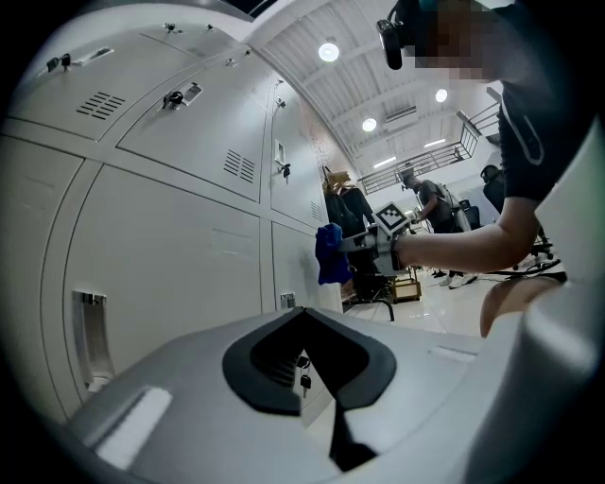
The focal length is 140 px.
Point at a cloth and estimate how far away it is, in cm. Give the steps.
Position in the image: (333, 263)
Endpoints: (328, 224), (335, 281)
Span in pixels = √((335 − 328)² + (281 − 224)²) = 57 px
Actual span ≈ 14.1 cm
Depth = focal length × actual span / span in pixels = 140 × 14.1 / 57 = 34.6 cm
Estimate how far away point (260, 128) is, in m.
0.353
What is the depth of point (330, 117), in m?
3.535
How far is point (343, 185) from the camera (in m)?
1.466
